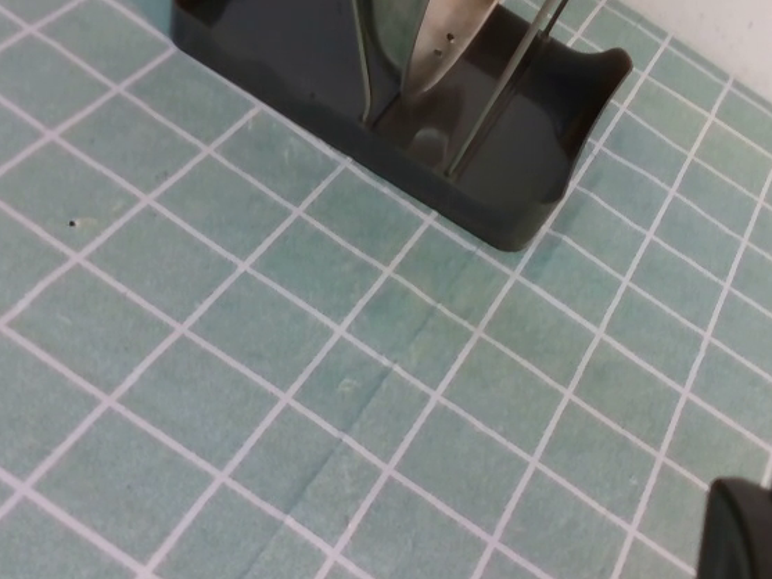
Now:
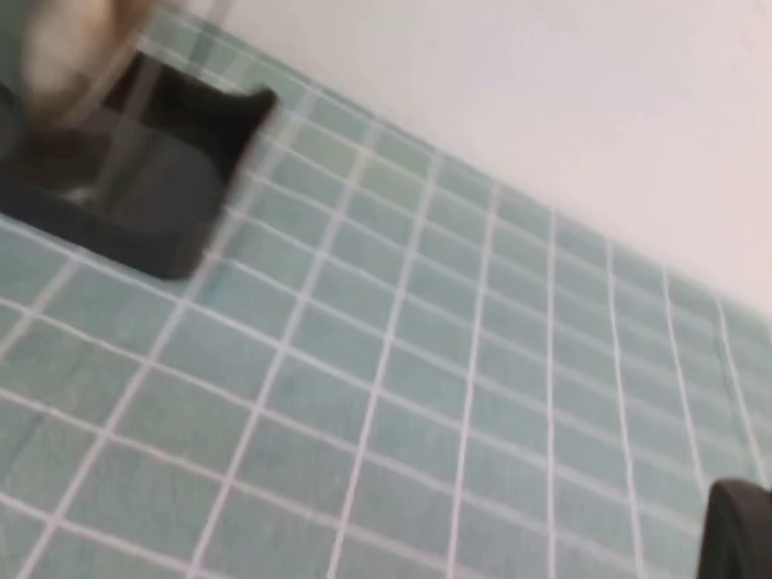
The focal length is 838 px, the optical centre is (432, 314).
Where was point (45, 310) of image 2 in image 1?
[398, 270]
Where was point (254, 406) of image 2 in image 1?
[565, 391]
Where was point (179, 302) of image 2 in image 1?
[511, 275]
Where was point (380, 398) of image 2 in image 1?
[688, 403]
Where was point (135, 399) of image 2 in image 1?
[462, 367]
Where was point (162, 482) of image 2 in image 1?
[477, 452]
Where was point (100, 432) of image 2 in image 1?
[432, 394]
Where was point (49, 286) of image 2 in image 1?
[403, 246]
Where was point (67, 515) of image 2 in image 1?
[397, 467]
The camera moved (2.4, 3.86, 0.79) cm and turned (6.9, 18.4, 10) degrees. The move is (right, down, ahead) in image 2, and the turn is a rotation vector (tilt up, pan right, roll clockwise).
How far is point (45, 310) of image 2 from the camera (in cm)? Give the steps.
In image 1: (398, 270)
Lens distortion: small
With the camera's turn undone = (398, 270) rotated by (-6.9, -18.4, -10) degrees = (117, 404)
Shift in y = 404 - 310 = 94 px
Pixels from centre = 404 - 314 = 90 px
Depth = (focal length * move down - pixels from centre * move ahead) / shift = (838 * 3.86 - 90 * 0.79) / 94 = (3234.68 - 71.1) / 94 = 3163.58 / 94 = 33.7 cm
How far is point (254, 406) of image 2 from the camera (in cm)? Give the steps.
In image 1: (565, 391)
Lens distortion: small
With the camera's turn undone = (565, 391) rotated by (-6.9, -18.4, -10) degrees = (315, 494)
Shift in y = 494 - 406 = 88 px
Pixels from centre = 494 - 314 = 180 px
Depth = (focal length * move down - pixels from centre * move ahead) / shift = (838 * 3.86 - 180 * 0.79) / 88 = (3234.68 - 142.2) / 88 = 3092.48 / 88 = 35.1 cm
